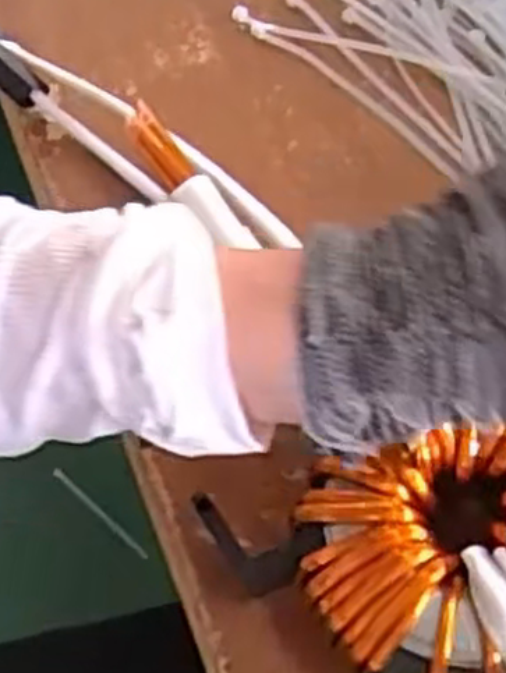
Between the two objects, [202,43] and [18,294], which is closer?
[18,294]

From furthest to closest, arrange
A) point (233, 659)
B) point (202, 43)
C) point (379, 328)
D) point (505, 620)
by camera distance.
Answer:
point (202, 43) → point (233, 659) → point (505, 620) → point (379, 328)

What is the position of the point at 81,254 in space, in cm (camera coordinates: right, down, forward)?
(-4.3, -2.1, 25.4)

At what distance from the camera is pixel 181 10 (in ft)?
1.504

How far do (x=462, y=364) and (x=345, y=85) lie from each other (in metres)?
0.242

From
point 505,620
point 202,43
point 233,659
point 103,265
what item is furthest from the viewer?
point 202,43

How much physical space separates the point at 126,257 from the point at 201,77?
21.7cm

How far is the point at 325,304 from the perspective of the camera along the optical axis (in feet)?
0.734

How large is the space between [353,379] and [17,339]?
0.089 m

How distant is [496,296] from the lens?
21.6 cm

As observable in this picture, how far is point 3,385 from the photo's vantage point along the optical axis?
10.55 inches

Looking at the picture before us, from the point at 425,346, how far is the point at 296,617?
130mm

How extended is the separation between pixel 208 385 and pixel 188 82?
0.758ft

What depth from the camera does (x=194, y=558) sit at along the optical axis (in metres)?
0.337

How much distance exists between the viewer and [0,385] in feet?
0.879

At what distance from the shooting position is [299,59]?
0.440 meters

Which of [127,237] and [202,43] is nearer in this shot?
[127,237]

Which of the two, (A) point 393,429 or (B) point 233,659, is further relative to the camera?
(B) point 233,659

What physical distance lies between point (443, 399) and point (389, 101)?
0.760 feet

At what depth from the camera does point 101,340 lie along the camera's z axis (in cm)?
24.7

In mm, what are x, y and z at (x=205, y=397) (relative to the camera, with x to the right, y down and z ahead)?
(-11, 14, 249)

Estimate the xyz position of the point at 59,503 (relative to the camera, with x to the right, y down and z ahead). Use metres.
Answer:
(-0.205, 0.173, 1.128)

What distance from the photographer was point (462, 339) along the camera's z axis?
21.6 cm
